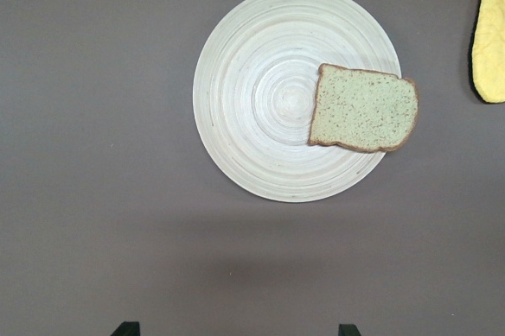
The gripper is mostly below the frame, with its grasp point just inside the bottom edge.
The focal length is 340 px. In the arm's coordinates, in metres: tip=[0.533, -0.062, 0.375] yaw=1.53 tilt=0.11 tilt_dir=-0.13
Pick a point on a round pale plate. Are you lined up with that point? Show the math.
Round pale plate: at (262, 56)
Going straight down, the gripper lands at: (257, 196)
Gap right in the picture ≈ 0.011 m
Gap up in the picture ≈ 0.208 m
Picture right, in the arm's axes = (cos(yaw), sin(yaw)) = (cos(1.53), sin(1.53)) = (0.041, 0.999)
Picture up, in the arm's axes = (-sin(yaw), cos(yaw)) = (-0.999, 0.041)
Move = gap right × picture right + gap up × picture up = 0.011 × (0.041, 0.999) + 0.208 × (-0.999, 0.041) = (-0.207, 0.020) m
Target = tip + move = (0.533, -0.062) + (-0.207, 0.020) = (0.326, -0.042) m
Length of the move = √((-0.207)² + 0.020²) = 0.208 m
Lined up (within 0.02 m)? 0.208 ≥ 0.02, so no
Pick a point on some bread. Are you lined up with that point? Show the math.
Bread: at (366, 110)
Going straight down, the gripper lands at: (257, 196)
Gap right in the picture ≈ 0.156 m
Gap up in the picture ≈ 0.124 m
Picture right, in the arm's axes = (cos(yaw), sin(yaw)) = (cos(1.53), sin(1.53)) = (0.041, 0.999)
Picture up, in the arm's axes = (-sin(yaw), cos(yaw)) = (-0.999, 0.041)
Move = gap right × picture right + gap up × picture up = 0.156 × (0.041, 0.999) + 0.124 × (-0.999, 0.041) = (-0.117, 0.161) m
Target = tip + move = (0.533, -0.062) + (-0.117, 0.161) = (0.416, 0.099) m
Length of the move = √((-0.117)² + 0.161²) = 0.199 m
Lined up (within 0.02 m)? 0.199 ≥ 0.02, so no
